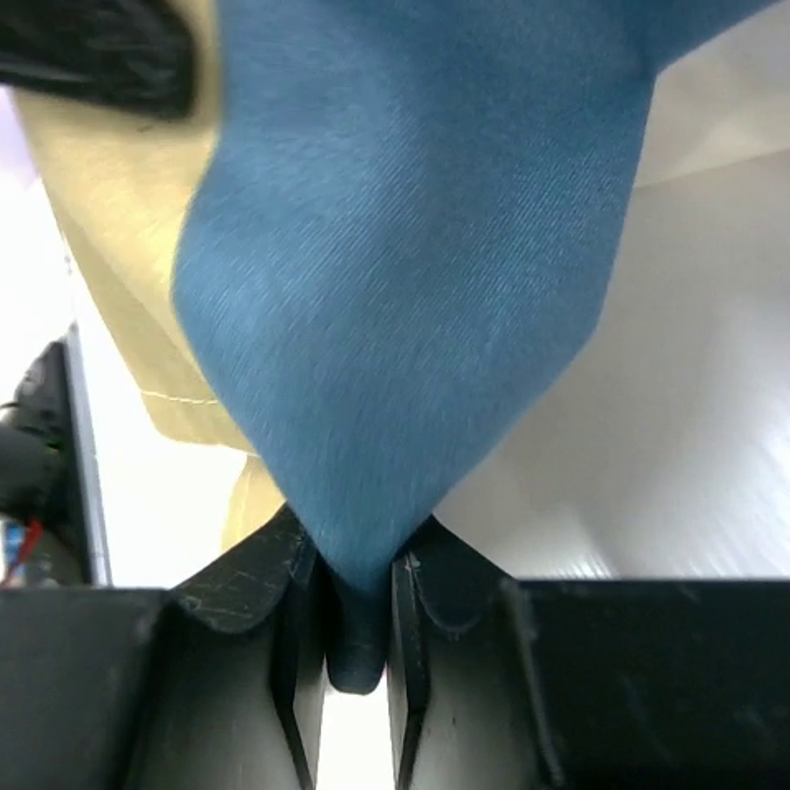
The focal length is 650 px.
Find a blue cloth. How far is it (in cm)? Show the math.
Pixel: (399, 247)
Opposite edges: (213, 159), (575, 355)
Apparent size = √((575 − 213)² + (355 − 159)²) = 412 px
Actual size ≈ 6.4 cm
Distance from the camera = focal length × actual size ÷ apparent size = 650 × 6.4 ÷ 412 = 10.1 cm
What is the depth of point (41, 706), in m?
0.030
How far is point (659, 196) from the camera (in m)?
0.199
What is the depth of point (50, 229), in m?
0.526
